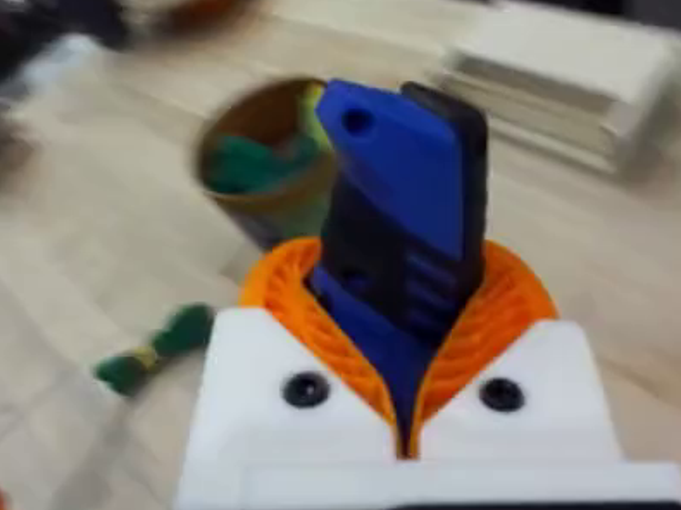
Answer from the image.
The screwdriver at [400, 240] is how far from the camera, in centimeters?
About 16.1 centimeters

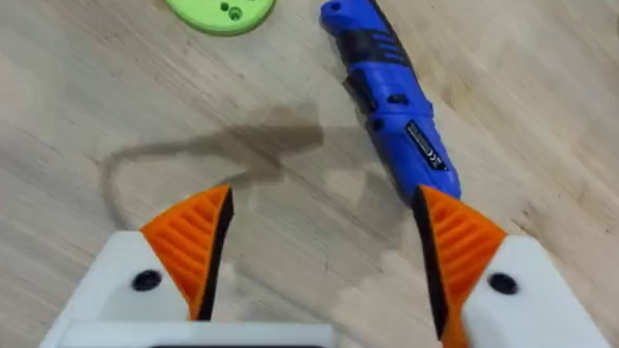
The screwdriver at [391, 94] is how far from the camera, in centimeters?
About 27.9 centimeters

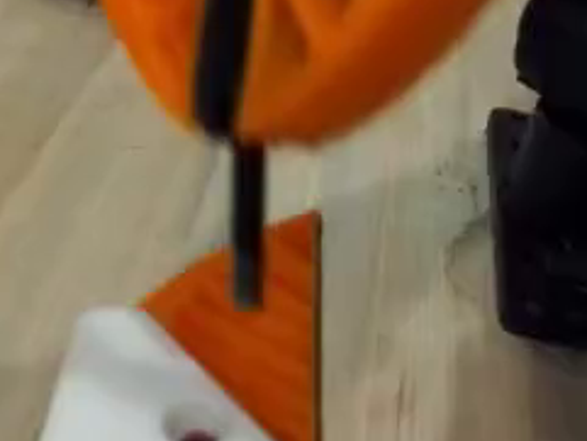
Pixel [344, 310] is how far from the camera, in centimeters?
About 41.5 centimeters

